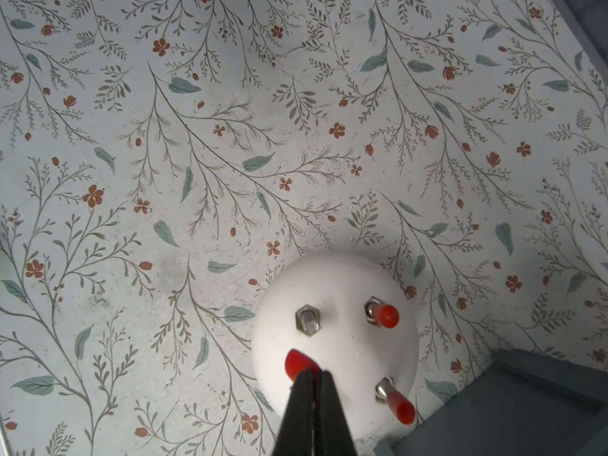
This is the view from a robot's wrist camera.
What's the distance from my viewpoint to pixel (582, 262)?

28.7 centimeters.

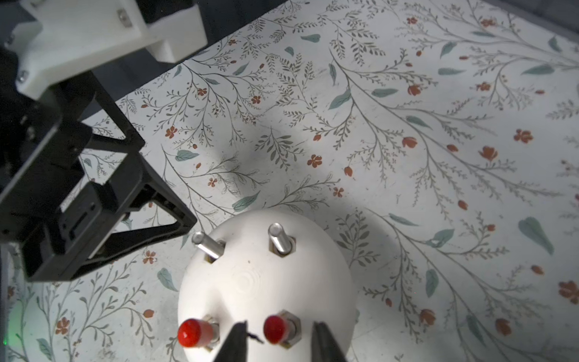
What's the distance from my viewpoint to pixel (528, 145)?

26.6 centimeters.

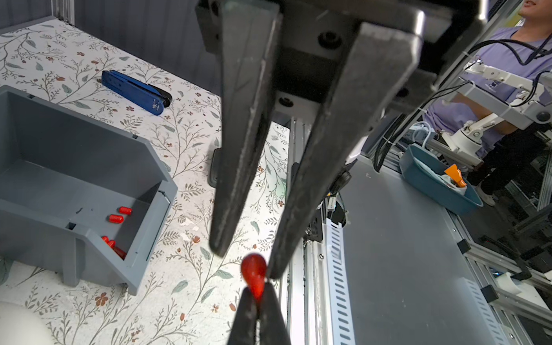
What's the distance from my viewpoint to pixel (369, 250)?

59.9 centimeters.

